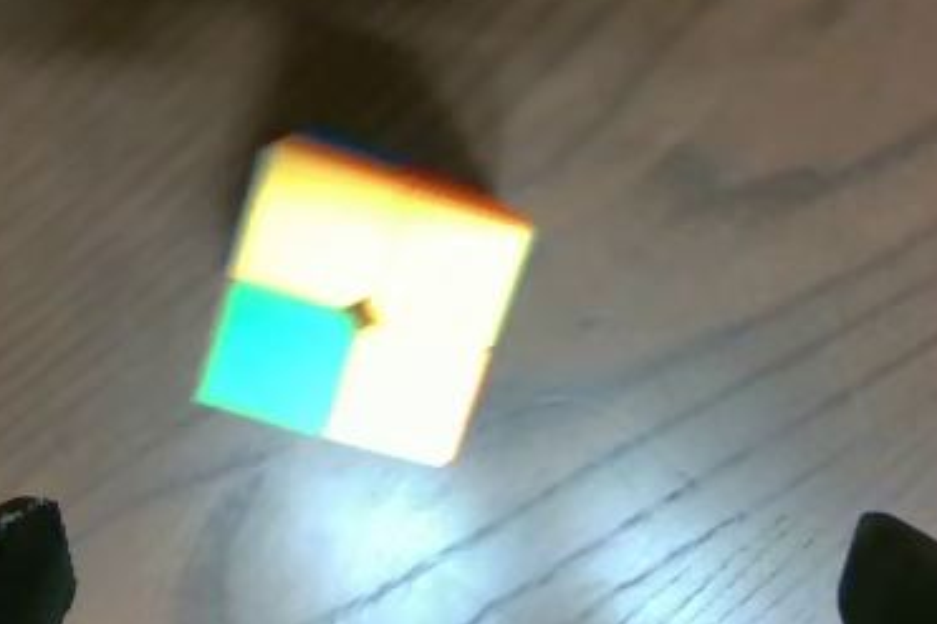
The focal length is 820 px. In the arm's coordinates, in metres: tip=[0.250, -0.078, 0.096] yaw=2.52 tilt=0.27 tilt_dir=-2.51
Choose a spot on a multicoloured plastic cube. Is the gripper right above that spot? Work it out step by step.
Multicoloured plastic cube: pixel (377, 264)
Spot straight below the gripper: (418, 401)
Offset right in the picture: about -0.007 m
Offset up in the picture: about 0.027 m
Picture right, in the arm's axes = (cos(yaw), sin(yaw)) = (cos(2.52), sin(2.52)) = (-0.813, 0.582)
Picture up, in the arm's axes = (-sin(yaw), cos(yaw)) = (-0.582, -0.813)
Move = offset right * picture right + offset up * picture up = -0.007 * (-0.813, 0.582) + 0.027 * (-0.582, -0.813) = (-0.010, -0.026) m
Goal = tip + move = (0.250, -0.078) + (-0.010, -0.026) = (0.240, -0.104) m
Distance to move = sqrt((-0.010)^2 + (-0.026)^2) = 0.028 m
Lined up (within 0.02 m)? 0.028 >= 0.02, so no
